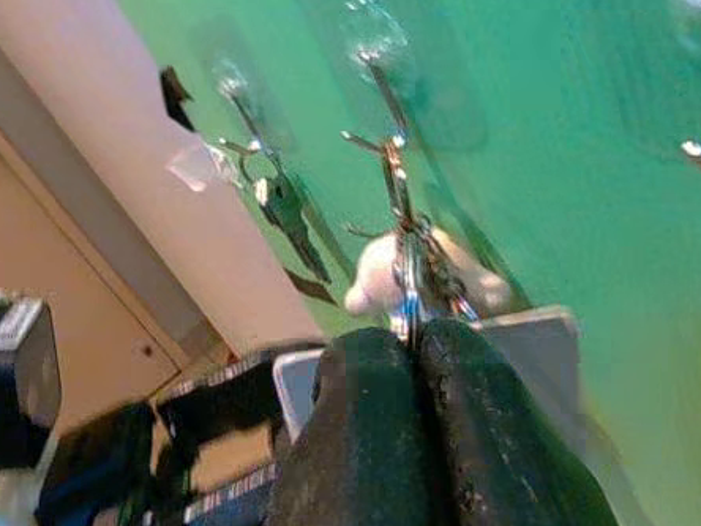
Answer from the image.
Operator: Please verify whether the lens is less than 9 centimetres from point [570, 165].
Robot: Nope.
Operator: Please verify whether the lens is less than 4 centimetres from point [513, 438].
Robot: Nope.
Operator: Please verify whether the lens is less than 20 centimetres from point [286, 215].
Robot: Nope.
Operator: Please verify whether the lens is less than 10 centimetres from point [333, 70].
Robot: Nope.
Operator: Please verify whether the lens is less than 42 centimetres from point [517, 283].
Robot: Yep.
